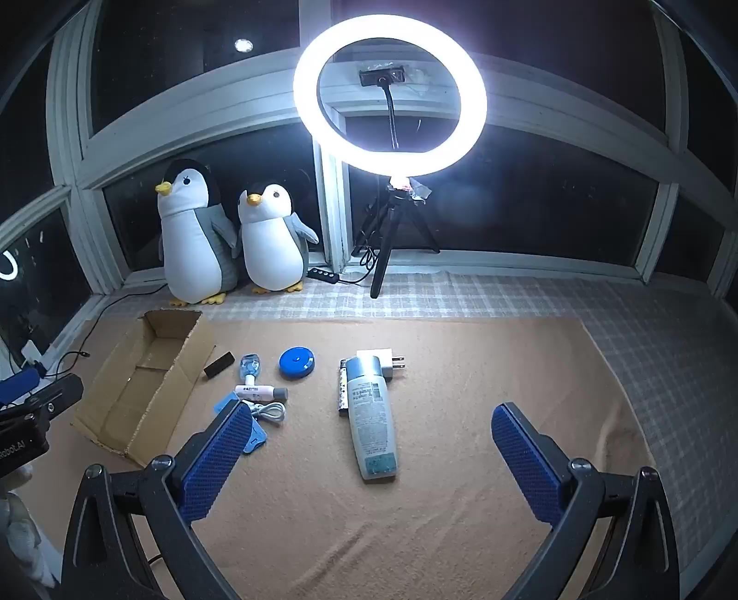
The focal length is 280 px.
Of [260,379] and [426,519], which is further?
[260,379]

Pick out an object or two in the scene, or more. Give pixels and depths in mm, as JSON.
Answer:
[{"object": "pink-white tube", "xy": [261, 393], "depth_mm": 339}, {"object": "tripod", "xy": [390, 97], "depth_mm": 314}, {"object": "round blue tape measure", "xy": [296, 363], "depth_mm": 382}, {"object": "white bottle", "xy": [371, 416], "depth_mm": 297}, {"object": "patterned lighter", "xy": [342, 393], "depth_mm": 349}, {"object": "white charger plug", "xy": [385, 363], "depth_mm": 366}]

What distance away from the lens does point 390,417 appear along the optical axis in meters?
0.30

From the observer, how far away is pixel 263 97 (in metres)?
0.35

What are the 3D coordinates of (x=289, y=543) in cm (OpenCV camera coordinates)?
(-8.0, 22.1, 21.3)

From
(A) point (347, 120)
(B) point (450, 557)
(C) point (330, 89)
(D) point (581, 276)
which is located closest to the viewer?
(B) point (450, 557)

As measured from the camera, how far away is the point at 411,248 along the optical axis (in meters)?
0.61

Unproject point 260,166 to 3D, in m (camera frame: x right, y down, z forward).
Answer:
(-0.221, -0.312, 0.487)

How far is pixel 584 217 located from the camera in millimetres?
514

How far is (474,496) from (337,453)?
0.16 meters

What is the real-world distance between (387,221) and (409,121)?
202 millimetres

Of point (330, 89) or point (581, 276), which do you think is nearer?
point (330, 89)

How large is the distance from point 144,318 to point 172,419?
23.4cm

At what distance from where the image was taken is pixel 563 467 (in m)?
0.06

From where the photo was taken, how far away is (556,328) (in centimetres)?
43.2

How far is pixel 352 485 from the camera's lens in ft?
0.87

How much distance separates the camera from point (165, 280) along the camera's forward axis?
0.62 m

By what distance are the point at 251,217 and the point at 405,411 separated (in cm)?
40.3
